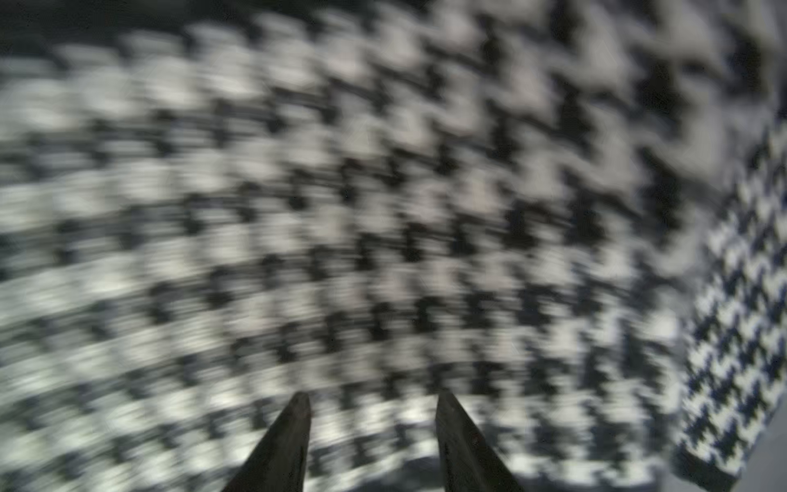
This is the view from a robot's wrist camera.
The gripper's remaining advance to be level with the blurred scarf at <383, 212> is 4.4 cm.
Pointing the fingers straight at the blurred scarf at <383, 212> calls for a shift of 0.1 cm to the left and 4.9 cm up.
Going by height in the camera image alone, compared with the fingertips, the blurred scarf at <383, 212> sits higher.
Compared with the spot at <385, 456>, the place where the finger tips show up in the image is higher.
